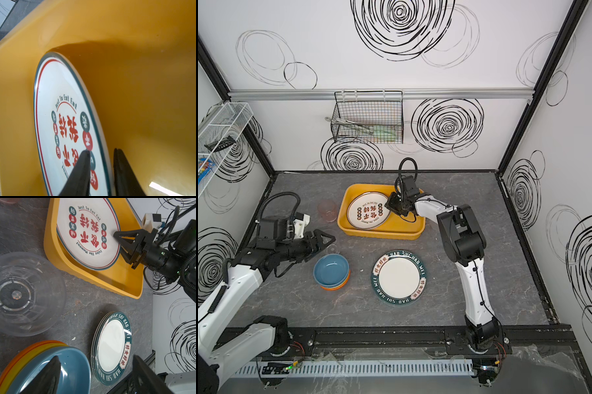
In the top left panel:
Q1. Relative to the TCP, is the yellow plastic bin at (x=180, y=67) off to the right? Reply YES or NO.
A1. YES

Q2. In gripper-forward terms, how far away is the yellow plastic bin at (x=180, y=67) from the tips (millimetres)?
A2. 20

